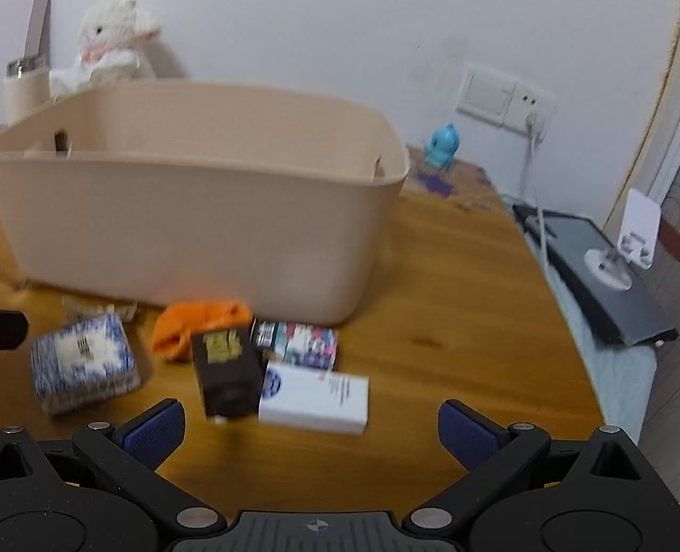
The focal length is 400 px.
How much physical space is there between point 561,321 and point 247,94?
1.223ft

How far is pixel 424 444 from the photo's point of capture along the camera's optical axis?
0.22 meters

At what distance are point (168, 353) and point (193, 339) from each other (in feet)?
0.07

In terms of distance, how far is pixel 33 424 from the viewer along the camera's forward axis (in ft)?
0.54

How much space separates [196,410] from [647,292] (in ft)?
2.27

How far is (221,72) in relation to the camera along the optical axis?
59.7 cm

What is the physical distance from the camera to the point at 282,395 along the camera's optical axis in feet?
0.68

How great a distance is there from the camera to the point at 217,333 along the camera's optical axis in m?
0.21

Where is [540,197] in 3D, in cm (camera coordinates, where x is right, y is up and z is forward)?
(39.4, 16.0, 69.9)

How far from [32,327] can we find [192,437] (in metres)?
0.15

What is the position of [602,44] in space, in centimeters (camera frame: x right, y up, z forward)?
(46.7, 42.1, 49.7)

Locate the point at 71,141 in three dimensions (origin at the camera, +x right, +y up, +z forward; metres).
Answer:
(-0.252, 0.135, 0.299)

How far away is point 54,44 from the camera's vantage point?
1.726 feet

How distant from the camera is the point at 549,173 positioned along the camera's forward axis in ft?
2.19

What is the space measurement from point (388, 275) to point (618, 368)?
40.9cm

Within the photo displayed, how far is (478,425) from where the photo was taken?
0.339 feet

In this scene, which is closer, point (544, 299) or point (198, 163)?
point (198, 163)

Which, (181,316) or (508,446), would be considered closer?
(508,446)

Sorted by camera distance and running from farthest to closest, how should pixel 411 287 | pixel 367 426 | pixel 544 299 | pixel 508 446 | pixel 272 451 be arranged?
pixel 544 299, pixel 411 287, pixel 367 426, pixel 272 451, pixel 508 446

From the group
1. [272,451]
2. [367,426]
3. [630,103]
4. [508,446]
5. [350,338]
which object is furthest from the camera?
[630,103]

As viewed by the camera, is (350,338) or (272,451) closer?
(272,451)

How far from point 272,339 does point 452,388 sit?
12.6 centimetres

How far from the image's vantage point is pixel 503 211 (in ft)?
1.72
